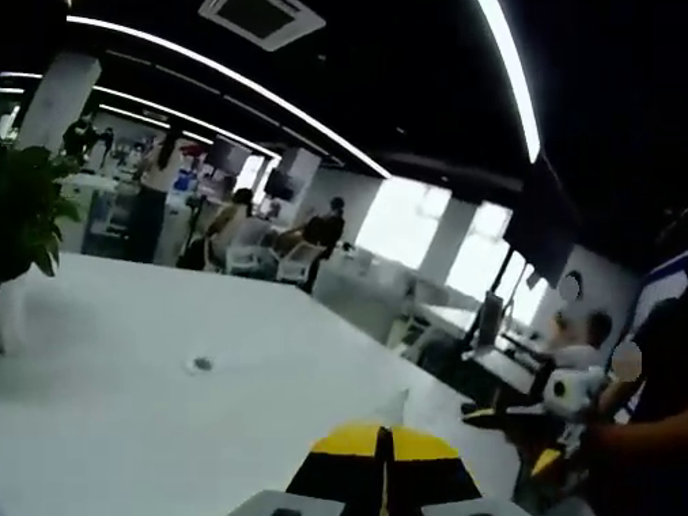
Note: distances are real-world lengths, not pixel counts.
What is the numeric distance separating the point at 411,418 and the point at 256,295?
70.1 cm

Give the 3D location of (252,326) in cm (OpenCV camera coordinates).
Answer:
(-26.1, 18.4, 76.5)

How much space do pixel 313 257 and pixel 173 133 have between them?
2.047 m

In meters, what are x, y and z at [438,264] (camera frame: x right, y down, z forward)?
(1.671, 0.094, 4.933)

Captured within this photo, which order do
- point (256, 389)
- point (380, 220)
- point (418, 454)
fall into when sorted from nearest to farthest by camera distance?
1. point (418, 454)
2. point (256, 389)
3. point (380, 220)

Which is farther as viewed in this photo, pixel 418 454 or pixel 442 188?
pixel 442 188

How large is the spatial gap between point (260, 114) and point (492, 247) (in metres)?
4.874

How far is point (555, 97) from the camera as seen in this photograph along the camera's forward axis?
1677 mm

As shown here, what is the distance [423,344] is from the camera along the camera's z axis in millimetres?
2285

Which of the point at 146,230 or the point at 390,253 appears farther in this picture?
the point at 390,253

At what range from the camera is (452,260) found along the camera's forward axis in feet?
15.786

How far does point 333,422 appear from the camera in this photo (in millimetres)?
483

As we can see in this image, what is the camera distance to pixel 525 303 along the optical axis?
3696 millimetres

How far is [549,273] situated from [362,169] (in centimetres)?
562.5

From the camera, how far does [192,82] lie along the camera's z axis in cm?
379.1

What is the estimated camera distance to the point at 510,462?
46.3cm

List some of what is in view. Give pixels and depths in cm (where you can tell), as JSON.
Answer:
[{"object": "white table", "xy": [140, 413]}, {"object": "tabletop", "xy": [201, 364], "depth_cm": 49.9}]

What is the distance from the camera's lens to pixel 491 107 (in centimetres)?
244.7
